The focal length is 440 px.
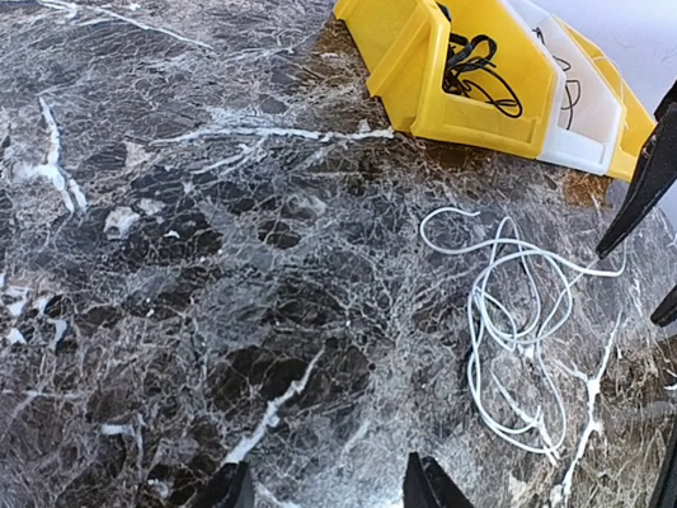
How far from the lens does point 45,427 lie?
115mm

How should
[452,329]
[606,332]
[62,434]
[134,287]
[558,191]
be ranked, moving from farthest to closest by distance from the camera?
[558,191] → [606,332] → [452,329] → [134,287] → [62,434]

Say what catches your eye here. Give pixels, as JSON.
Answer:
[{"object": "black coiled cord", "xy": [476, 64]}, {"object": "pale grey plastic bin", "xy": [559, 114]}]

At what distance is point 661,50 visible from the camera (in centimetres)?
46.6

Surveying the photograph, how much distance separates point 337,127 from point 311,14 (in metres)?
0.125

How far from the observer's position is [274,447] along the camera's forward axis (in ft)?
0.489

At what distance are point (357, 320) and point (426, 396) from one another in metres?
0.047

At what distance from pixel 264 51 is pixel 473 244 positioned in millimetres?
176

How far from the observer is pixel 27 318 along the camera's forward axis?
0.127 metres

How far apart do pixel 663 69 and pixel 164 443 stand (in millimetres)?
720

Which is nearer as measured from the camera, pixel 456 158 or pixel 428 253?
pixel 428 253

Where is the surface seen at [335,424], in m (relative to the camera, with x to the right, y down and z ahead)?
(-0.001, 0.068, 0.164)

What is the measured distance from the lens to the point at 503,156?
0.322 meters

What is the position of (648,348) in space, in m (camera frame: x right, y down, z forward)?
(0.270, 0.082, 0.307)

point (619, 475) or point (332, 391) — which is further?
point (619, 475)

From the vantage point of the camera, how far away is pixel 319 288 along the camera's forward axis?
7.47 inches

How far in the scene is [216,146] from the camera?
0.201m

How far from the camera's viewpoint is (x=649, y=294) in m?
0.353
